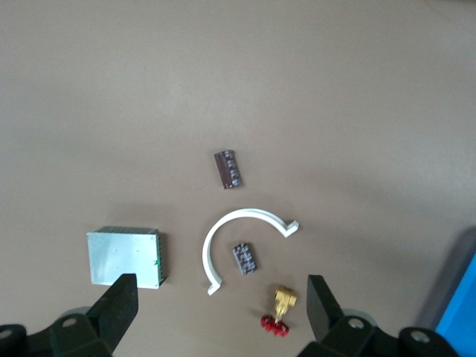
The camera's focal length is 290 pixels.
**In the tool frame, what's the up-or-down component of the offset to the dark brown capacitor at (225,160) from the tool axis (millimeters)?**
70 millimetres up

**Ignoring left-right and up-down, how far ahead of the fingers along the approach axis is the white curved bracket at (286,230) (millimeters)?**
306 millimetres

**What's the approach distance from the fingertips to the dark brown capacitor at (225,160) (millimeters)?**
310 millimetres

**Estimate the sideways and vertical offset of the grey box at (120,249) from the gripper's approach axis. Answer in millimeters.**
202 millimetres left / 87 millimetres down

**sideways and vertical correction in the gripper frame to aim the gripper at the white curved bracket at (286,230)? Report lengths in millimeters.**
86 millimetres right / 44 millimetres down

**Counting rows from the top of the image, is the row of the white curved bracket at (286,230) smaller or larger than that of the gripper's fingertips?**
smaller

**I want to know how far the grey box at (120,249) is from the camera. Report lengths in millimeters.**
506 millimetres

